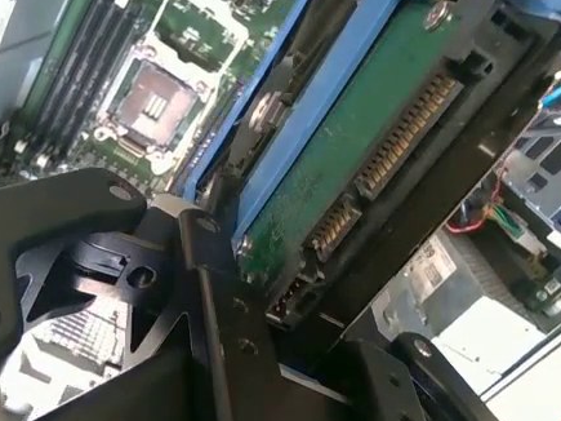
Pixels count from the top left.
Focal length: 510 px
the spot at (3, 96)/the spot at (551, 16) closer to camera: the spot at (551, 16)
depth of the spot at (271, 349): 8.6 cm
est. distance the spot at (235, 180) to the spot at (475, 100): 7.7 cm
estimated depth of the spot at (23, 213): 8.7 cm
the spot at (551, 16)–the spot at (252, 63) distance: 35.1 cm
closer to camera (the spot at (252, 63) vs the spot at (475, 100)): the spot at (475, 100)
